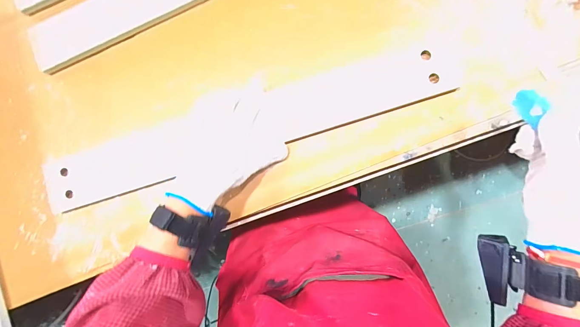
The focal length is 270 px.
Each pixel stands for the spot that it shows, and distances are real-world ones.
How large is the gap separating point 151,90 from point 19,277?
325 mm

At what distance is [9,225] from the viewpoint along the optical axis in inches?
15.66

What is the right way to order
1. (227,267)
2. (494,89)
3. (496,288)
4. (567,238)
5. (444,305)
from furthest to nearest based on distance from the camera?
(444,305) → (227,267) → (494,89) → (496,288) → (567,238)

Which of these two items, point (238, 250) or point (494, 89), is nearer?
point (494, 89)

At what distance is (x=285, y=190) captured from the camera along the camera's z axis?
36.9cm

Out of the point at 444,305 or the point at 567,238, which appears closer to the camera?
the point at 567,238

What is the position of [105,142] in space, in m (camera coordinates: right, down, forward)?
(-0.255, -0.029, 0.380)

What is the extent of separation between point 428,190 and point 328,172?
902mm

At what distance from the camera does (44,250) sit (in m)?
0.39

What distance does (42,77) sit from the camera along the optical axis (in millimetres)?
411

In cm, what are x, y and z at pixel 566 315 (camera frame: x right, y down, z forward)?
(24.5, 13.5, 24.3)

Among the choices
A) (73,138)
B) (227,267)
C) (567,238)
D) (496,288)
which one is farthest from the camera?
(227,267)

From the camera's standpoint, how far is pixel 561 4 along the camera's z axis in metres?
0.35

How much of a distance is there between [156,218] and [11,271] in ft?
0.95

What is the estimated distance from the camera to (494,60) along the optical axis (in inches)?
14.07

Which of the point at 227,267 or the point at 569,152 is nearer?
the point at 569,152

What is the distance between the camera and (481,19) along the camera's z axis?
36.2cm

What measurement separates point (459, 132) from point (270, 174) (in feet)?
0.83

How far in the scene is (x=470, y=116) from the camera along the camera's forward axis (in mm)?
358

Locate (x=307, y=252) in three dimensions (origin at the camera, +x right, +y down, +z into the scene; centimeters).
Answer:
(2.7, 13.8, 42.6)

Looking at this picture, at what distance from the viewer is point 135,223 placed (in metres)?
0.39

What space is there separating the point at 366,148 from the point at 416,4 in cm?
20.4

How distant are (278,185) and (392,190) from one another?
0.87 m
